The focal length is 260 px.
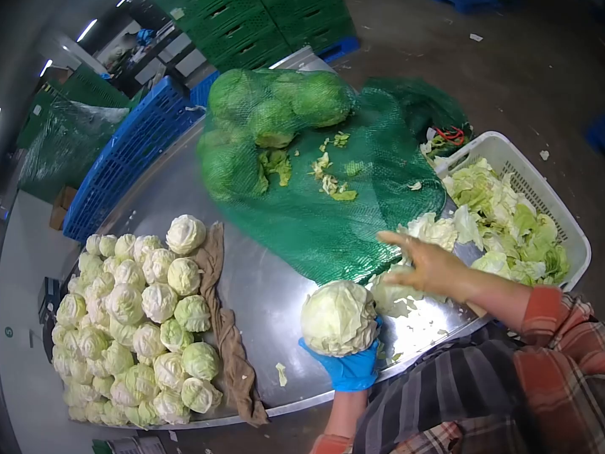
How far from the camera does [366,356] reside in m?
0.37

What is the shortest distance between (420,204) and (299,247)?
0.29m

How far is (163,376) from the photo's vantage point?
0.55 metres

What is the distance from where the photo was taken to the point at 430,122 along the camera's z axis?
1045 millimetres

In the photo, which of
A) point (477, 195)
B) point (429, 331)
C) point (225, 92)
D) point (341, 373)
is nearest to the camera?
point (341, 373)

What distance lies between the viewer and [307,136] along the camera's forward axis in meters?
0.75

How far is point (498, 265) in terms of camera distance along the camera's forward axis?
40.4 centimetres

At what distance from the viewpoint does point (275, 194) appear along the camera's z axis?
65.5 cm

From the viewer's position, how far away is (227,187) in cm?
66.5

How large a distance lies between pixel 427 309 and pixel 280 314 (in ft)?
1.11

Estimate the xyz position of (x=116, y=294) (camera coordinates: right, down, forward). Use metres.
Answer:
(-0.519, 0.184, 0.564)

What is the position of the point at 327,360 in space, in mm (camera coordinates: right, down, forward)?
(38, 212, 373)

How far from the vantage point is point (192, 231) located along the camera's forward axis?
71.9cm

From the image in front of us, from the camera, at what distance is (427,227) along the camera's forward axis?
49.8cm

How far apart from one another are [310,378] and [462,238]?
0.46 meters

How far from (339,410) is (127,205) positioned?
1466mm

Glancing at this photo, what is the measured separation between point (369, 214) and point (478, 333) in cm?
35.1

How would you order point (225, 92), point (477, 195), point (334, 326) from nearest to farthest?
point (334, 326)
point (225, 92)
point (477, 195)

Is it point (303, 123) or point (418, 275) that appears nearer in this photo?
point (418, 275)

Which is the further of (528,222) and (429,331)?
(528,222)

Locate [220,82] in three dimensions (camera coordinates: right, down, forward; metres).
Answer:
(-0.239, -0.411, 0.629)

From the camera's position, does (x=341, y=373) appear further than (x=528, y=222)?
No

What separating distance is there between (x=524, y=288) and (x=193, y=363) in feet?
2.32
